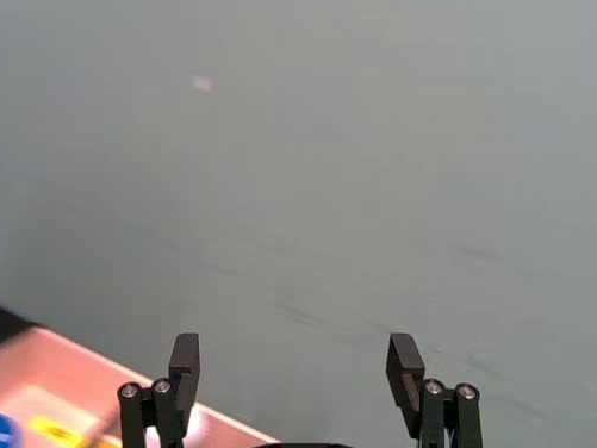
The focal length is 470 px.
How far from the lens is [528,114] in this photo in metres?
0.405

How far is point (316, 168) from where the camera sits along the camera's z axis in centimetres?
46.6

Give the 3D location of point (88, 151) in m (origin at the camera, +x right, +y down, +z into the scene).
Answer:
(-0.249, -0.085, 0.538)

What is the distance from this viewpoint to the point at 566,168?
0.407 m

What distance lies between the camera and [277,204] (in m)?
0.486

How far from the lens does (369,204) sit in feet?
1.505

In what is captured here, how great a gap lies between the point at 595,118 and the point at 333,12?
0.241m

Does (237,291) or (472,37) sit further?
(237,291)

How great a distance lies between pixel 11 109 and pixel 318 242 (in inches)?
16.51

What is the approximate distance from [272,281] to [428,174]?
0.195 m

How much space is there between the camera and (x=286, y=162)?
47.3cm

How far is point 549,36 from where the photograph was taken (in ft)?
1.273

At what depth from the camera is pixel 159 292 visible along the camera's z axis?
1.804ft

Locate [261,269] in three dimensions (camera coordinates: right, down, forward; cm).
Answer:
(-4.0, 4.9, 50.6)

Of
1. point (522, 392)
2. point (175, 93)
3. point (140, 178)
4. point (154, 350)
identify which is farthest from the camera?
point (154, 350)

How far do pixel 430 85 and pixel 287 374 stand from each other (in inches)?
13.14

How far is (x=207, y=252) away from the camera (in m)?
0.520

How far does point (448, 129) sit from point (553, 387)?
25.6 centimetres

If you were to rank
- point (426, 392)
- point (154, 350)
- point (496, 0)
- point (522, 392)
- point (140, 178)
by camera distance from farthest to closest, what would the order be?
point (154, 350), point (140, 178), point (522, 392), point (496, 0), point (426, 392)

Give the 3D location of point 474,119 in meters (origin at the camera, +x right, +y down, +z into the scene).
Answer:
(0.155, -0.092, 0.417)

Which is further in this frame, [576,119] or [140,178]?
[140,178]

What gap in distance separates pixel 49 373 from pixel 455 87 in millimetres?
430

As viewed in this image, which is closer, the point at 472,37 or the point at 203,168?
the point at 472,37
